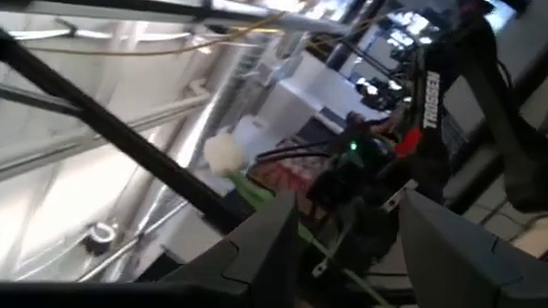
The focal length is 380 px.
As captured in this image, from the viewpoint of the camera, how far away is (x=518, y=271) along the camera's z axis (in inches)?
2.29

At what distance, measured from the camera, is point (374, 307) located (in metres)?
0.645

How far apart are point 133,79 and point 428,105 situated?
144.59 inches

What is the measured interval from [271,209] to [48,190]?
4.284 metres

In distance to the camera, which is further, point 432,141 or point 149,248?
point 149,248

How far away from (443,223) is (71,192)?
4612 millimetres

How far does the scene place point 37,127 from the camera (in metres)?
3.164

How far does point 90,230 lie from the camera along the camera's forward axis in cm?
487.3

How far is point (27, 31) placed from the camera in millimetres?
2506

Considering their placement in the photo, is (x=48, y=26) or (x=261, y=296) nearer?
(x=261, y=296)

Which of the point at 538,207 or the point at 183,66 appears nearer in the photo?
the point at 538,207

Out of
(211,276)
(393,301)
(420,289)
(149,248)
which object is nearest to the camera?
(211,276)

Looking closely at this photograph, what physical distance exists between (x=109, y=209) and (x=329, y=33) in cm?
359.7

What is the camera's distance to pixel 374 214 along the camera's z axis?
385 millimetres

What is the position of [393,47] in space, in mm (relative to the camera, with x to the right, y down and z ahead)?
(1475, -1316, 4474)

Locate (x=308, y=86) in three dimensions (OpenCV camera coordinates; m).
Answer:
(0.456, -0.866, 4.814)

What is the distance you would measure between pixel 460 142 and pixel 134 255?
4.800 meters

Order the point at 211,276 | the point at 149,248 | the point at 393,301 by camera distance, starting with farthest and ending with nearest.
1. the point at 149,248
2. the point at 393,301
3. the point at 211,276

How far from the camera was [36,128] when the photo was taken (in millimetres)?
3159

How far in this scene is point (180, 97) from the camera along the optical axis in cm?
475.8

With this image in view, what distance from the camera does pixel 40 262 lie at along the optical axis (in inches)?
171.05

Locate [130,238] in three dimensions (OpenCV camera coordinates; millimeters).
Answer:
(-1810, 1081, 5092)

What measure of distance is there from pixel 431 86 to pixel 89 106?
592 mm
